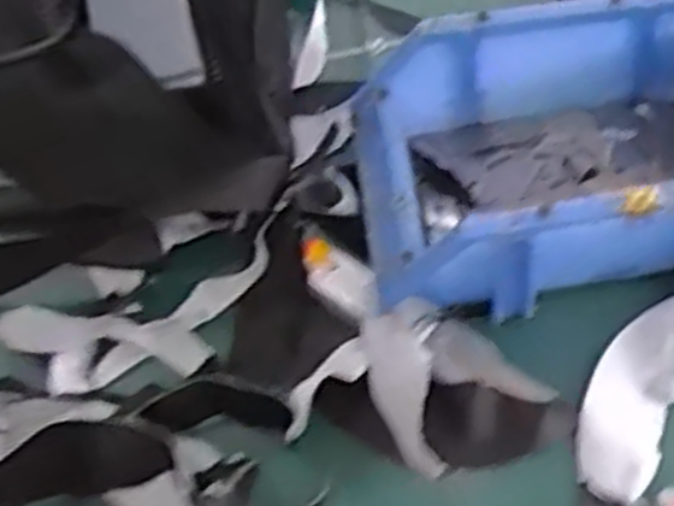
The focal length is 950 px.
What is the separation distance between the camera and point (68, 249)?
0.458 meters

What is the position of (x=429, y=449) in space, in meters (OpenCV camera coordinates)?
(0.038, 0.081, 0.394)

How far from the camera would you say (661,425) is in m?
0.393

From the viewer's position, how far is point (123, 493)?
0.414m

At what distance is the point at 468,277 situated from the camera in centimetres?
40.5

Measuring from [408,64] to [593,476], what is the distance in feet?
0.660

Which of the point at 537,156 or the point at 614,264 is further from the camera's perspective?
the point at 537,156

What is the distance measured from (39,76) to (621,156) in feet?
0.912

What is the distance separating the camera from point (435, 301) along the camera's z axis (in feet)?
1.382

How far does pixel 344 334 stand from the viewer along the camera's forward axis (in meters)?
0.434

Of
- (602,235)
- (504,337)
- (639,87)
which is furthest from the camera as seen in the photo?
(639,87)

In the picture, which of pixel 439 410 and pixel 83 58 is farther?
pixel 83 58

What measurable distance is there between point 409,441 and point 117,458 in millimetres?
119

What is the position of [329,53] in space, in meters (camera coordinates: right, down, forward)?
(-0.004, -0.111, 0.536)

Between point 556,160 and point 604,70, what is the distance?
0.051 meters

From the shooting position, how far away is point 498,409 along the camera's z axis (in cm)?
40.4

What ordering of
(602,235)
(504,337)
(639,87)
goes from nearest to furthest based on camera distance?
(602,235)
(504,337)
(639,87)

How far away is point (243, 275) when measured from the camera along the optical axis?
0.450 metres

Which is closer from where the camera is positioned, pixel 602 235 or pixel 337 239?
pixel 602 235

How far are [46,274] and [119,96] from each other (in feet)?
0.287

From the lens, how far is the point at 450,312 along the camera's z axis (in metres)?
0.425

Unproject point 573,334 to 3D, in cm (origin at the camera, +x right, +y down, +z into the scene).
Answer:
(10.8, 3.7, 42.7)

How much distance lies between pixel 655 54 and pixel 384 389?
8.20 inches
